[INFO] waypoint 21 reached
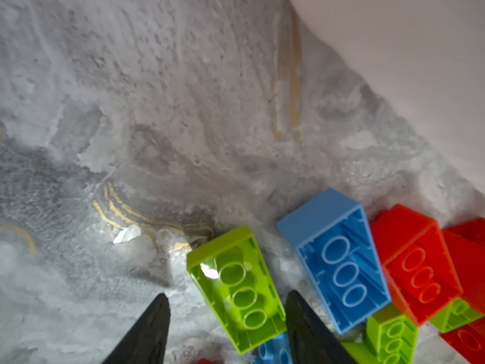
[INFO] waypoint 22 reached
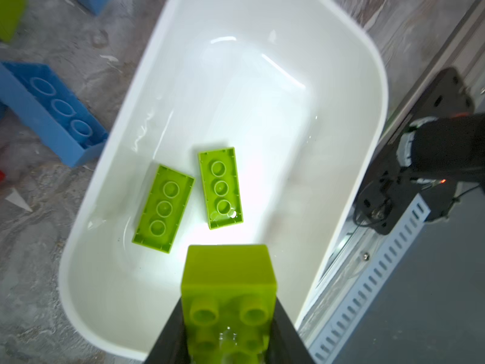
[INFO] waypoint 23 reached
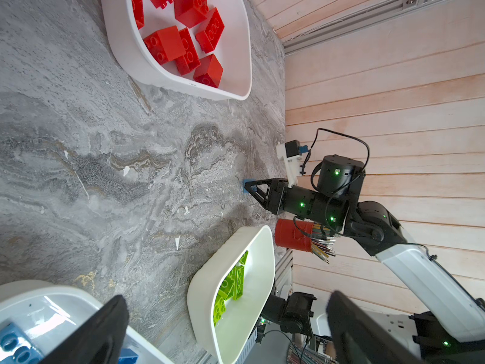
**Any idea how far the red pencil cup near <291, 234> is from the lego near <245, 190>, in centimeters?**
26.0 centimeters

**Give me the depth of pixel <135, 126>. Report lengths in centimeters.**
25.3 centimeters

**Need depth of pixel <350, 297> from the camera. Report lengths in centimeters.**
77.9 centimeters

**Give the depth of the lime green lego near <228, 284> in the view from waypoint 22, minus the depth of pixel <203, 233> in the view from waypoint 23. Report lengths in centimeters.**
-30.3 centimeters

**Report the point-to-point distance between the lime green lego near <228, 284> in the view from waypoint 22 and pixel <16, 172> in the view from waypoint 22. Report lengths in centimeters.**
18.7 centimeters

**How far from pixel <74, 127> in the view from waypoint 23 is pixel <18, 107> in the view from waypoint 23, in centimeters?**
4.1 centimeters

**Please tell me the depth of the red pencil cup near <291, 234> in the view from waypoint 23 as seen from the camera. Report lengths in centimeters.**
66.8 centimeters

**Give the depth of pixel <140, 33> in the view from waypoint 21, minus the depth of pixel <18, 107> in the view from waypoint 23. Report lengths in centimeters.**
-9.1 centimeters

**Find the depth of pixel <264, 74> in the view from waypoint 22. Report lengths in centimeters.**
19.4 centimeters

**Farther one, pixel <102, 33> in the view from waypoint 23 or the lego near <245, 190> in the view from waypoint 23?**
the lego near <245, 190> in the view from waypoint 23

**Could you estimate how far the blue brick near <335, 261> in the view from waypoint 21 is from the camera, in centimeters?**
9.4 centimeters

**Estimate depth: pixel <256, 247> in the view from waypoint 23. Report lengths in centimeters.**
50.3 centimeters

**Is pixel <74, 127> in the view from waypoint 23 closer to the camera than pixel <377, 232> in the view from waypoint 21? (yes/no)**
no

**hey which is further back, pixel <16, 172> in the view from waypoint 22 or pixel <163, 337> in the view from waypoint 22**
pixel <16, 172> in the view from waypoint 22

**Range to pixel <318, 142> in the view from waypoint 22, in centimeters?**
20.8 centimeters

